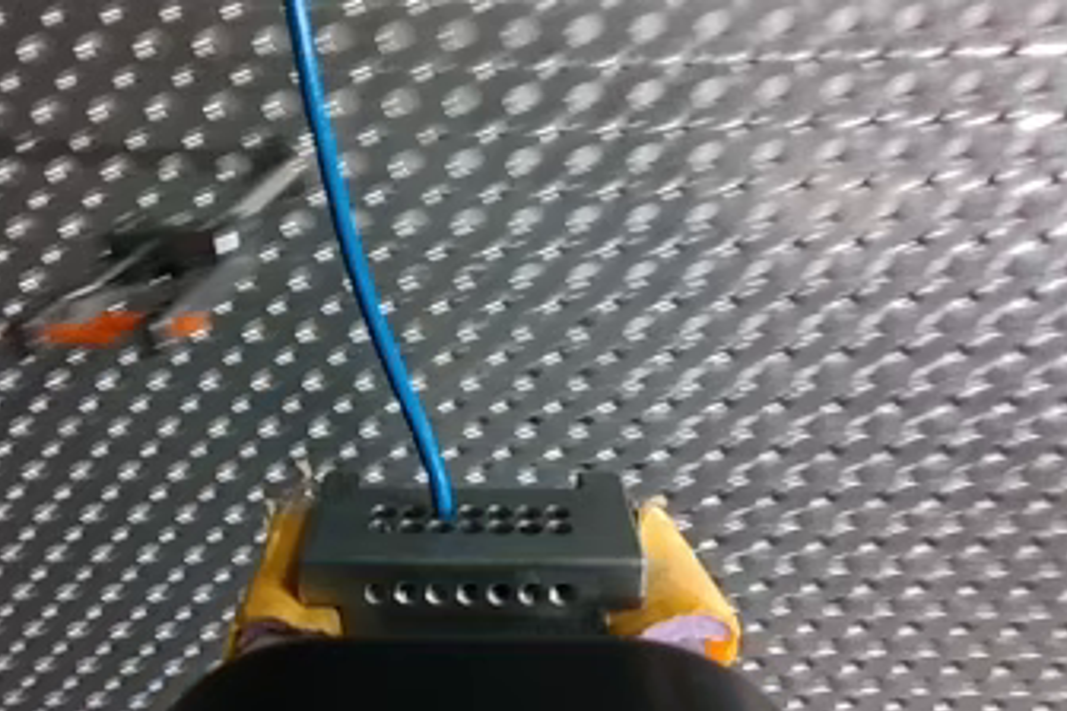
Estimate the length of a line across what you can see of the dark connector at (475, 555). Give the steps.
Actual size ≈ 4.1 cm
Edge pixels: (300, 553), (640, 557)
Size in pixels = sqrt((640 - 300)^2 + (557 - 553)^2) = 340 px
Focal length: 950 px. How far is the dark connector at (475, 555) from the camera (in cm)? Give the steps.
Distance = focal length * actual size / size in pixels = 950 * 4.1 / 340 = 11.5 cm
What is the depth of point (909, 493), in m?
0.361
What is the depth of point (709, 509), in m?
0.371
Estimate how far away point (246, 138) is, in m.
0.324
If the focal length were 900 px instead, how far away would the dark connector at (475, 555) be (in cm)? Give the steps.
Distance = focal length * actual size / size in pixels = 900 * 4.1 / 340 = 10.9 cm
